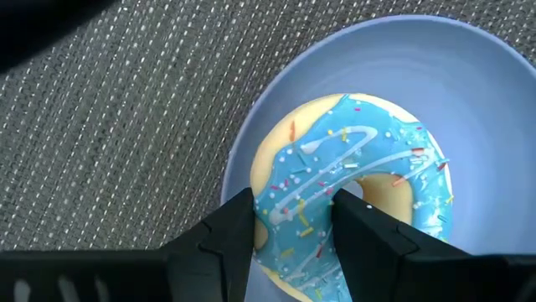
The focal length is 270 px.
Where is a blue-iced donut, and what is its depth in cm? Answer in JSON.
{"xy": [348, 138], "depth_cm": 8.8}
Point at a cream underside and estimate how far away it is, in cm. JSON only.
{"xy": [380, 193], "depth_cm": 10.1}
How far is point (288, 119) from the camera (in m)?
0.092
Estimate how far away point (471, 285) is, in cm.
4.1
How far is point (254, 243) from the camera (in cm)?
9.6
